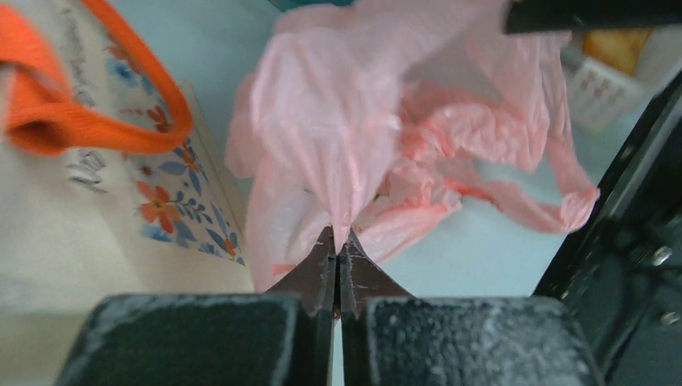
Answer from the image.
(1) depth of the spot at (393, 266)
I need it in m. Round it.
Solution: Approximately 0.35 m.
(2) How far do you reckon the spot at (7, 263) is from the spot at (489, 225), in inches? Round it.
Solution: Approximately 14 in.
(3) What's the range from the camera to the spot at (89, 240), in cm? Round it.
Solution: Approximately 18 cm.
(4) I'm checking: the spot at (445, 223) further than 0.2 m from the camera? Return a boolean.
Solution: True
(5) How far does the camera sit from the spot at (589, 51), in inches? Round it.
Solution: Approximately 16 in.
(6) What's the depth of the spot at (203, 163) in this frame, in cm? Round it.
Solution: Approximately 38 cm.
